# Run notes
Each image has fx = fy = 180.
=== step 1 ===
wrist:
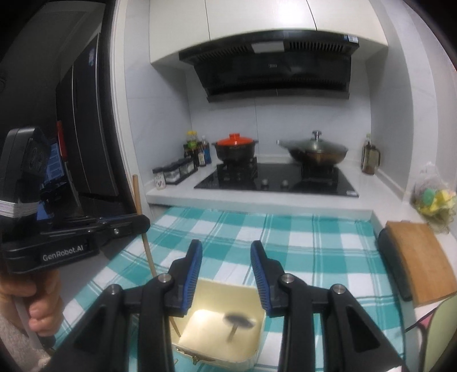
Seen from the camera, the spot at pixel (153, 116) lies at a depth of 84 cm.
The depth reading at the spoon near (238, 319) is 30 cm.
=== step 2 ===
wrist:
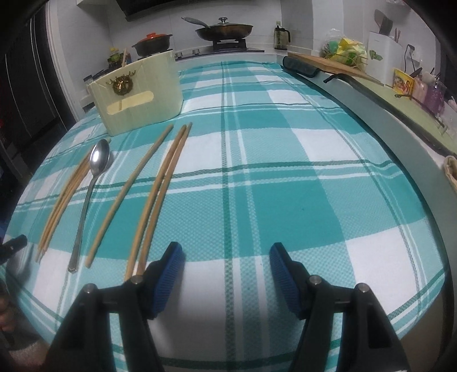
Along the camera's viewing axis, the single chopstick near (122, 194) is 17 cm out.
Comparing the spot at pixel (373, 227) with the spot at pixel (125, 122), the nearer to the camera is the spot at pixel (373, 227).
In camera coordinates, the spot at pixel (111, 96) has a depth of 22 cm.
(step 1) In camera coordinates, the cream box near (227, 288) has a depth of 26 cm.
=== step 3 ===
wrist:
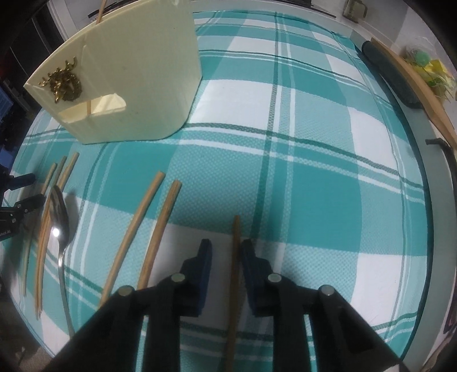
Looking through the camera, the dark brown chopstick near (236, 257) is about 12 cm away.
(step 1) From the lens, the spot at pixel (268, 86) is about 84 cm away.
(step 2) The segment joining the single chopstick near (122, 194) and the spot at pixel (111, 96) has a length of 20 cm.
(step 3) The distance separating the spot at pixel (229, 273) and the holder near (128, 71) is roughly 16 cm.
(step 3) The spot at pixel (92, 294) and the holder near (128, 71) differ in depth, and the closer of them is the holder near (128, 71).
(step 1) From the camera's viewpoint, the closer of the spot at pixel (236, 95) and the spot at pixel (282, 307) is the spot at pixel (282, 307).
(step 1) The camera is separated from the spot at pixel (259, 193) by 72 cm.
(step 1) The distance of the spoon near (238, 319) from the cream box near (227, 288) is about 11 cm.
